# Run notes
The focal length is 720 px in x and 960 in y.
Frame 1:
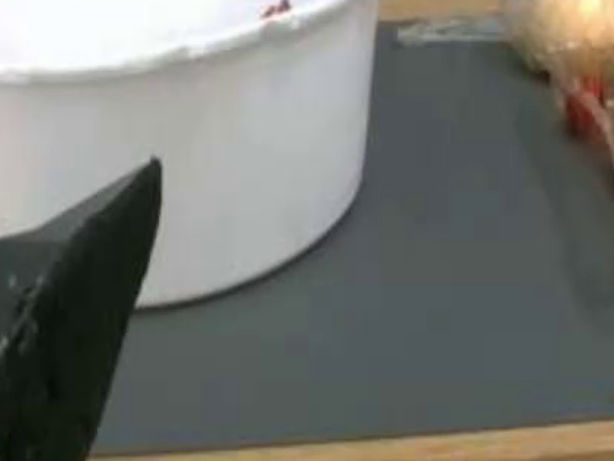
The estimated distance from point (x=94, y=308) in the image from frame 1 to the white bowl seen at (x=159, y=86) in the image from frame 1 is 0.181 metres.
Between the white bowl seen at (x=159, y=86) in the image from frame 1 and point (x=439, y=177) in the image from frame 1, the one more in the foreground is the white bowl seen at (x=159, y=86) in the image from frame 1.
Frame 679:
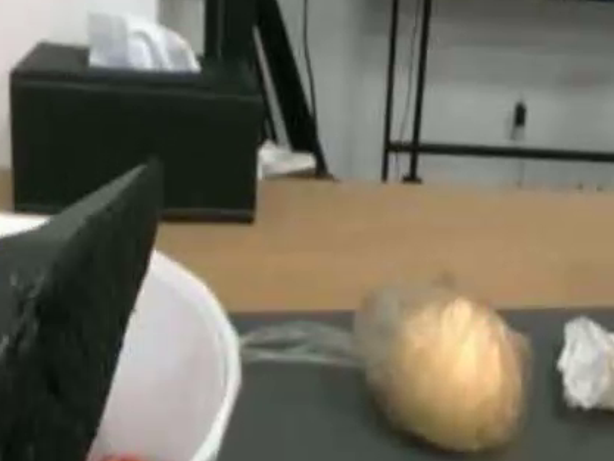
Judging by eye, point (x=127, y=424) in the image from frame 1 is 0.294 metres from the camera.
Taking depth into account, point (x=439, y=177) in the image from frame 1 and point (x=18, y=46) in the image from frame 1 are 0.238 metres apart.
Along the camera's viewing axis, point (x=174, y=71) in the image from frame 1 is 0.277 metres out.
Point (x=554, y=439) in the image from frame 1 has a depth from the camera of 0.263 metres.
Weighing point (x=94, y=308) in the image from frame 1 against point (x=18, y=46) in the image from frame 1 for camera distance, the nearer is point (x=94, y=308) in the image from frame 1.
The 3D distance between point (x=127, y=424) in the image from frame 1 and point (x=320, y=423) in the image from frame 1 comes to 0.077 metres.
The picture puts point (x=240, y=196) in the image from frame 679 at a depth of 0.646 metres.
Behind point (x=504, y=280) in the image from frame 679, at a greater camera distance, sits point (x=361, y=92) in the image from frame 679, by 2.498 metres.
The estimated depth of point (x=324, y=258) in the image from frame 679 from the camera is 0.593 metres.
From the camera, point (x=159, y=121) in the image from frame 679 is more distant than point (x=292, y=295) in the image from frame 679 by 0.087 metres.
